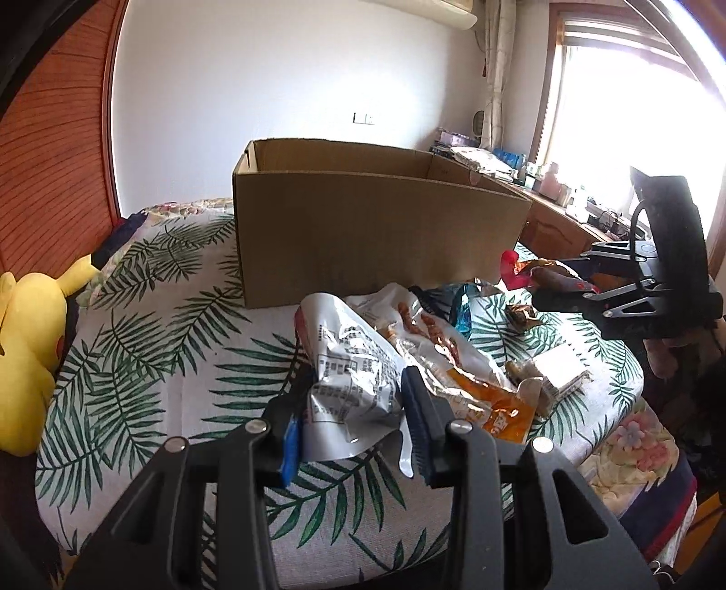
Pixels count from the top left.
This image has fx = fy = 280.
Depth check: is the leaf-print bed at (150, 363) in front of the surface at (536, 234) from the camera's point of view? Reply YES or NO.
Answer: YES.
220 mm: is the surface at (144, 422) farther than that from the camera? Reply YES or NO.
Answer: NO.
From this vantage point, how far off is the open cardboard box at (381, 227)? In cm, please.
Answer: 22.3
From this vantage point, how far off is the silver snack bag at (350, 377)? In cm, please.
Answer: 10.0
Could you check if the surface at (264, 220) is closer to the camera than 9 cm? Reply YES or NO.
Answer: NO.
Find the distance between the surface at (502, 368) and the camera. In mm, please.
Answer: 221
